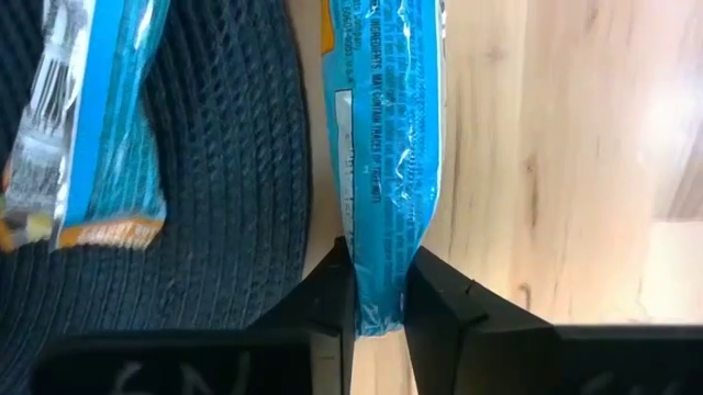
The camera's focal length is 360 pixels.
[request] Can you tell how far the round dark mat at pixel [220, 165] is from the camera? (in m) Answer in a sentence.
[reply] From the viewpoint of this photo, the round dark mat at pixel [220, 165] is 0.104 m away.
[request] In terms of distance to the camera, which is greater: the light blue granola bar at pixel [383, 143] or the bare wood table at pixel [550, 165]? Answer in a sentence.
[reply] When the light blue granola bar at pixel [383, 143] and the bare wood table at pixel [550, 165] are compared by camera distance, the farther is the bare wood table.
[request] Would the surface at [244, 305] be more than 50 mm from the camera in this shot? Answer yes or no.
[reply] yes
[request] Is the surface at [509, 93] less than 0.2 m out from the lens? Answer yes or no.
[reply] yes
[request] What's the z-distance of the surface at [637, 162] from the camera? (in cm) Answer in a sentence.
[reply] Along the camera's viewing axis, the surface at [637, 162] is 10.7 cm out.
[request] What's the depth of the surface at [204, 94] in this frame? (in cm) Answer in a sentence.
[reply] From the lens, the surface at [204, 94] is about 10.1 cm away.
